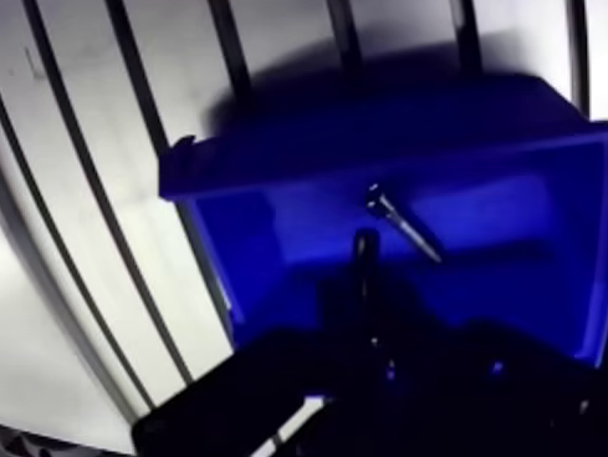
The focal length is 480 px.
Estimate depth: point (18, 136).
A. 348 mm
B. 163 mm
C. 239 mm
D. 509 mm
C.
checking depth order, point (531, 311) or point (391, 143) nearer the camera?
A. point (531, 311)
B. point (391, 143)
B.
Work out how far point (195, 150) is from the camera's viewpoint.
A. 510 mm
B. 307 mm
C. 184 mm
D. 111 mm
C.
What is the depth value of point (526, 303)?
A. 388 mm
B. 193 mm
B.
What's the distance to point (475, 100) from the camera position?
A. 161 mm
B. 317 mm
A.
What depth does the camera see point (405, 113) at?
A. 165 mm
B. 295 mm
A.
